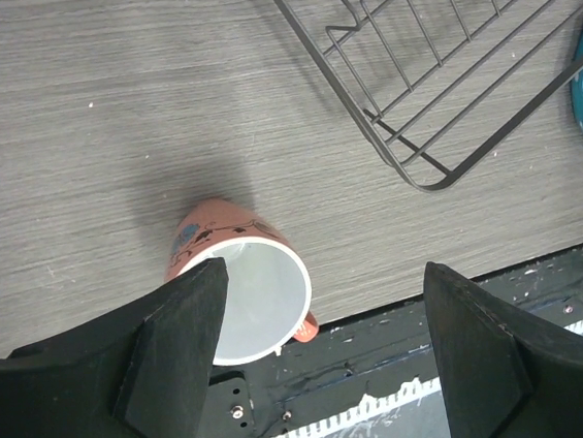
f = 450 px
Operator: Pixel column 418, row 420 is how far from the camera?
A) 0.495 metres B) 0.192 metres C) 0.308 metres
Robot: A) 0.495 metres
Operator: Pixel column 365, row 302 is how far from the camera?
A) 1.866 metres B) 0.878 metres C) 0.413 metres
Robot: C) 0.413 metres
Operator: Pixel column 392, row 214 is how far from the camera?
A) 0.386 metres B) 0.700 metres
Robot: A) 0.386 metres
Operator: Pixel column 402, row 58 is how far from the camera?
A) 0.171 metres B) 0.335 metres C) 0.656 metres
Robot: B) 0.335 metres
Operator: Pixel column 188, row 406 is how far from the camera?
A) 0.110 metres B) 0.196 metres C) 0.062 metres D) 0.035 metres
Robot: A) 0.110 metres
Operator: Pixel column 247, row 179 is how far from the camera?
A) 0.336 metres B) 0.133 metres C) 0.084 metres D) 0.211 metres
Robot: A) 0.336 metres
